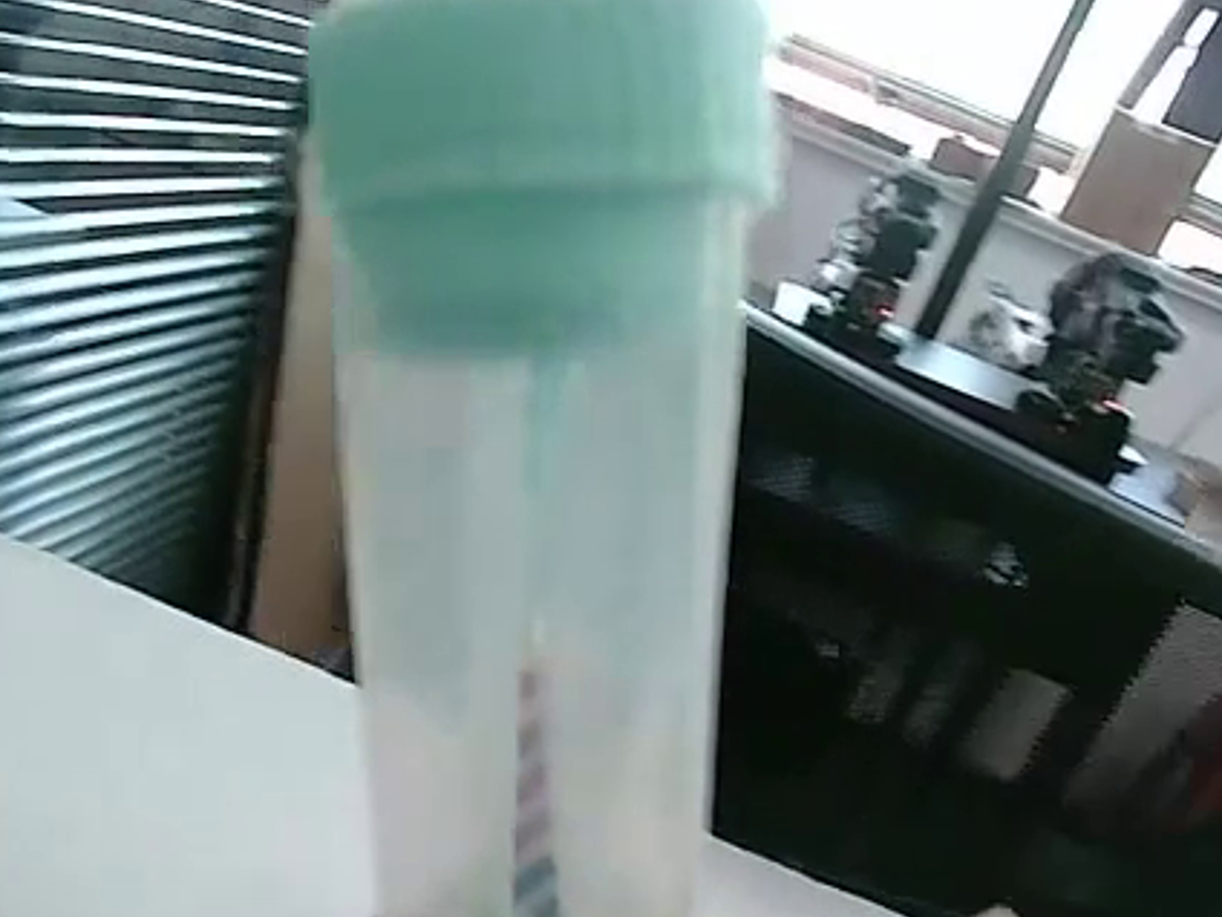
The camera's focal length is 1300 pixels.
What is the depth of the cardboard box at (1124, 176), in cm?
187.9
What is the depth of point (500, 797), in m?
0.12
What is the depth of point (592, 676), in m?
0.11
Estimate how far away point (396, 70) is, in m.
0.10
